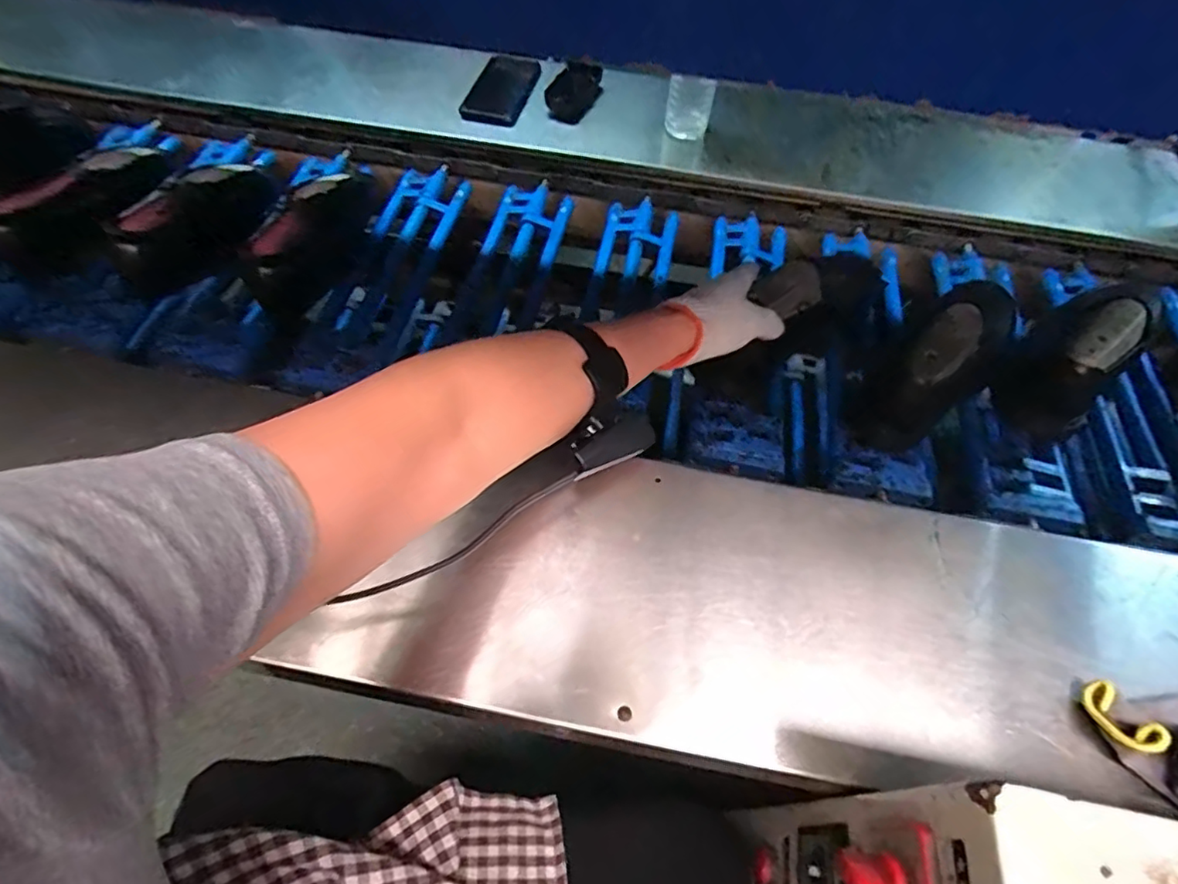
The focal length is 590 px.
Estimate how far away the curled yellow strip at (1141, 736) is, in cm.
41.8
